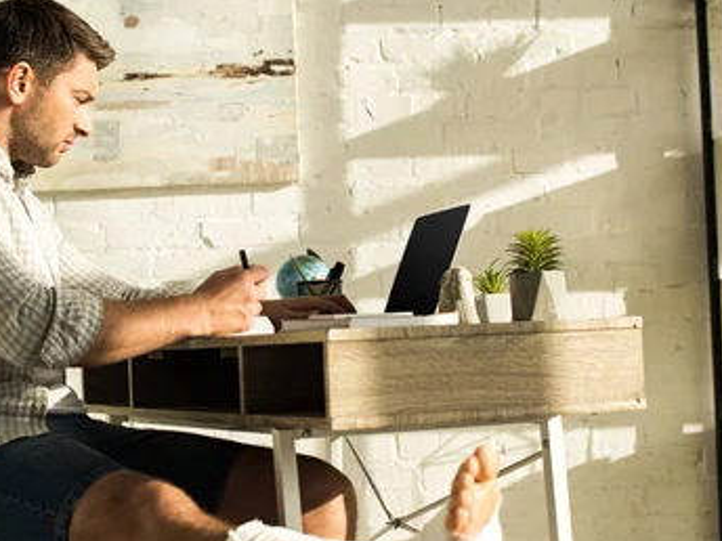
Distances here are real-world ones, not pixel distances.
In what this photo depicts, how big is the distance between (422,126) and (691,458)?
1.17m

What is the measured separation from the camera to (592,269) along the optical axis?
4513 millimetres

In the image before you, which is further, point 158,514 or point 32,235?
point 32,235

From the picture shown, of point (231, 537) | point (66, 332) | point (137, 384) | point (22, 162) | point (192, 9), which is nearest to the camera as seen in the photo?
point (231, 537)

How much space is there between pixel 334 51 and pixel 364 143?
27 cm

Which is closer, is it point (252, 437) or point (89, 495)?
point (89, 495)

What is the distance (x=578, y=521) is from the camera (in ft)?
14.7

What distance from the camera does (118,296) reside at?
9.86 ft

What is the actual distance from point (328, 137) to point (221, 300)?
213cm

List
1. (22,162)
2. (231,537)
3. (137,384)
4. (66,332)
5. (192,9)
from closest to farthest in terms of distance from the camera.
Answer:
(231,537) < (66,332) < (22,162) < (137,384) < (192,9)

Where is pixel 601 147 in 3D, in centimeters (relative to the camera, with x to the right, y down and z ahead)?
(66, -34, 453)

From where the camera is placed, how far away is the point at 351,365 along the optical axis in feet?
7.46

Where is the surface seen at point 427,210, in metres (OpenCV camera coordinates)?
(0.18, -0.16, 4.49)

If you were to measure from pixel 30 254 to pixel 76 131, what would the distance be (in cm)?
31

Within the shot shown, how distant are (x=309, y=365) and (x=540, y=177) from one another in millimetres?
2028

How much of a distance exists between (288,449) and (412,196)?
2.19 metres

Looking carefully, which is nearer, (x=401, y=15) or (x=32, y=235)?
(x=32, y=235)

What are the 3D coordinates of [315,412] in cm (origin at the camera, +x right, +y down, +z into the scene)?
(-7, 21, 244)

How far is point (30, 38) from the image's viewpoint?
2.64 meters

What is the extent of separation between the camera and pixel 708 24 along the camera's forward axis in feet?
14.9

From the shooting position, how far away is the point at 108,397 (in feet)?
11.2

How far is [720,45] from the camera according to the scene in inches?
180

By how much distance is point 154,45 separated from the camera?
14.4ft
